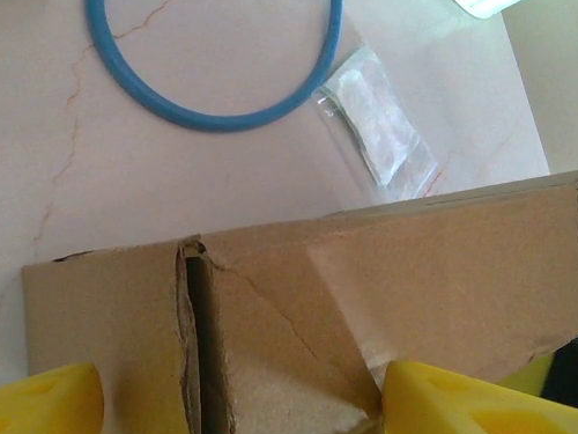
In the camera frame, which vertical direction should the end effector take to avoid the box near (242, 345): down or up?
Down
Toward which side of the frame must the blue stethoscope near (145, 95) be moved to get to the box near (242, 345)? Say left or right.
Right
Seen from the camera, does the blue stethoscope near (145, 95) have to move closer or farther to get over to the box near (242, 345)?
Closer
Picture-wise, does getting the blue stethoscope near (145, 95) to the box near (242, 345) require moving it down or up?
Down
